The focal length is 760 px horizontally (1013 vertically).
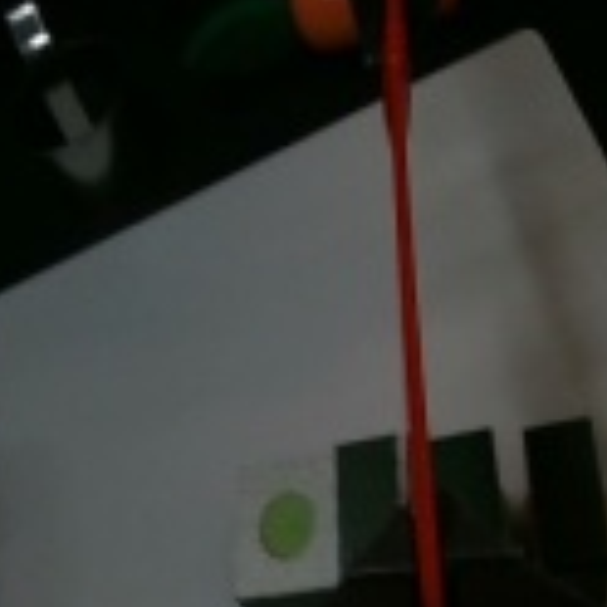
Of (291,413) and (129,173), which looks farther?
(129,173)

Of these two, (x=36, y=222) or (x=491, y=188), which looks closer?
(x=491, y=188)

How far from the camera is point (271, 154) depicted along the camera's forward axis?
0.39m

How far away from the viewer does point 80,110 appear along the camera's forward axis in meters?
0.43

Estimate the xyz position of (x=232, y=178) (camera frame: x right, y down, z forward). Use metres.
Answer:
(-0.033, -0.045, 0.385)

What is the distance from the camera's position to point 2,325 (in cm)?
38.6

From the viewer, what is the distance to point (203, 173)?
15.63 inches

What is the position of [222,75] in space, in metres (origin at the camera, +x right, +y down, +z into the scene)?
(-0.042, -0.090, 0.430)

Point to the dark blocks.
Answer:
(472, 491)

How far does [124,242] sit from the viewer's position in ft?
1.27

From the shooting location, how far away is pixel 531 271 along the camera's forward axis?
12.10 inches

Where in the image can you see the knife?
(403, 237)

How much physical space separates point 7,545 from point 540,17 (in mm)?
308

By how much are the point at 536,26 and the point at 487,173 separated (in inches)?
3.09

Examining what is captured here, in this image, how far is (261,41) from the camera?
0.42m

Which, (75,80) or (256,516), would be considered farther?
(75,80)

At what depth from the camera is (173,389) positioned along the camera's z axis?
1.102 feet

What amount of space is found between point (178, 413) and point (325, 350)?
6.6cm

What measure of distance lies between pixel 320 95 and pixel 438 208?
0.09 metres
